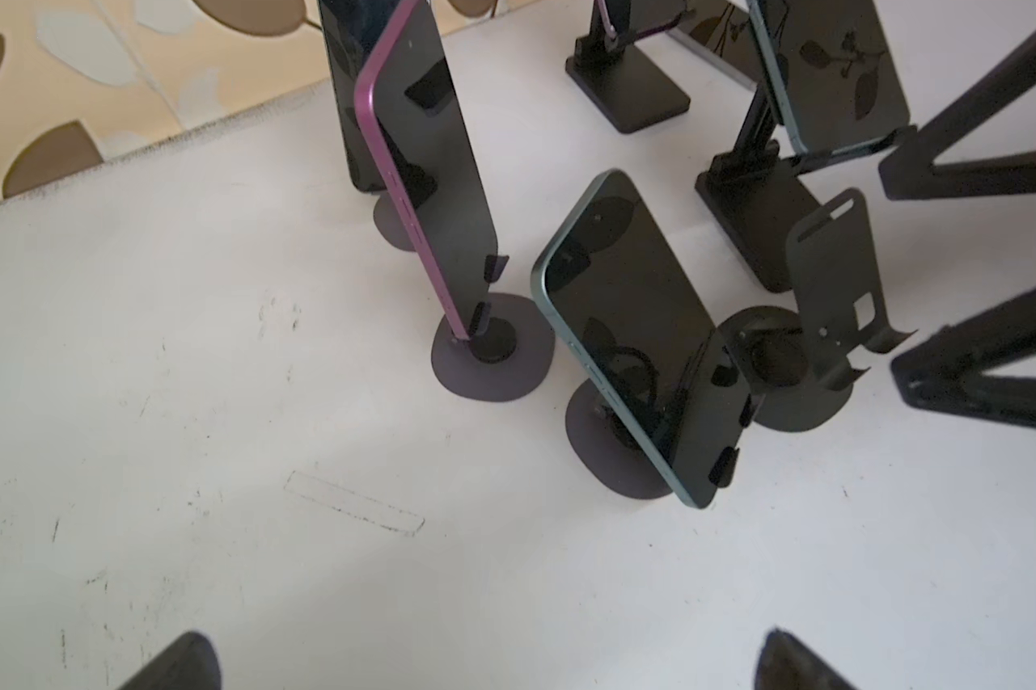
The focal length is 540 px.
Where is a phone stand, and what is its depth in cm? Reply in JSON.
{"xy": [622, 82], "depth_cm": 49.9}
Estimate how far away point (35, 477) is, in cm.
35.0
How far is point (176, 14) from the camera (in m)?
0.493
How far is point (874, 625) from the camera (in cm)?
26.6
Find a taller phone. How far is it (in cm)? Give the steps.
Pixel: (816, 24)
Opposite edges: (759, 43), (875, 5)
Size in pixels = √((875 − 759)² + (43 − 5)²) = 122 px
Physical size ≈ 7.4 cm
Depth = focal length × physical size / size in pixels = 540 × 7.4 / 122 = 32.8 cm
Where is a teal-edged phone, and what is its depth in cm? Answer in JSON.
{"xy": [616, 297], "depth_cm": 22.6}
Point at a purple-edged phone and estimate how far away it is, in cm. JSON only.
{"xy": [406, 98], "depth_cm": 21.8}
